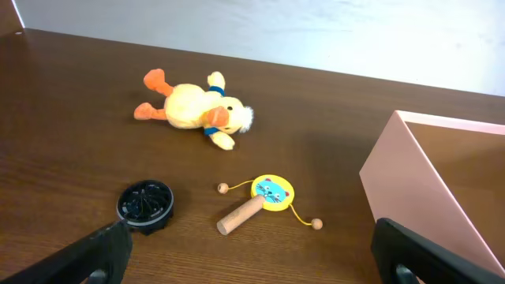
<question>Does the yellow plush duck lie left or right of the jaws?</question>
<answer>Left</answer>
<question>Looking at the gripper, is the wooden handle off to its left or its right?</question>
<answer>Left</answer>
